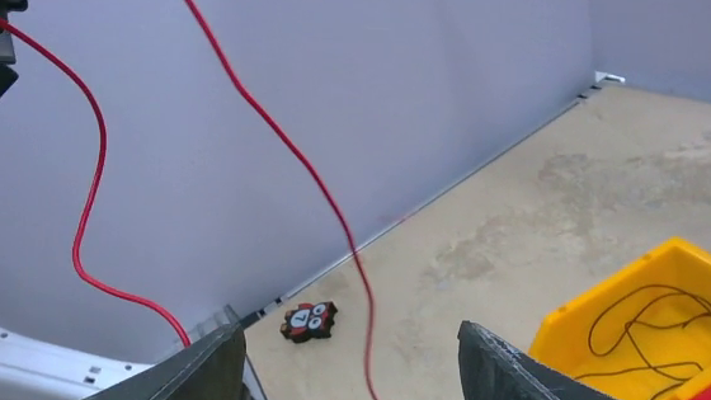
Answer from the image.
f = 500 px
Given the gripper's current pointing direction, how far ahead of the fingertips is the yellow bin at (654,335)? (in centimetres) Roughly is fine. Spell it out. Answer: Seventeen centimetres.
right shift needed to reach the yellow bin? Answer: Yes.
